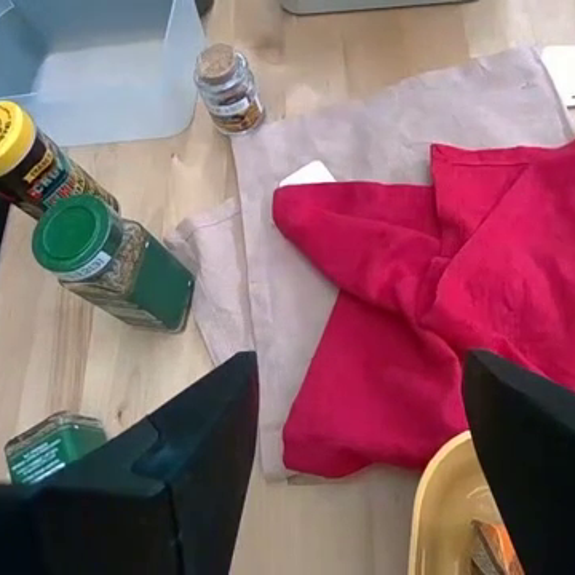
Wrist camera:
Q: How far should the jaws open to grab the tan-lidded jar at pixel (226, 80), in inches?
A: approximately 1.6 inches
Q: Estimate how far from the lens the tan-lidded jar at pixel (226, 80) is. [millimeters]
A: approximately 356 millimeters
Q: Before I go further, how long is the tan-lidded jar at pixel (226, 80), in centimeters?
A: approximately 6.2 centimeters
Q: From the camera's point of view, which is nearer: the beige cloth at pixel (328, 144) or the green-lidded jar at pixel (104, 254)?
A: the green-lidded jar
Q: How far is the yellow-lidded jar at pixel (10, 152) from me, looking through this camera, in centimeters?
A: approximately 29.8 centimeters
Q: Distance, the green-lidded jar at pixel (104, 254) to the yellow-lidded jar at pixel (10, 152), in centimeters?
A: approximately 9.9 centimeters
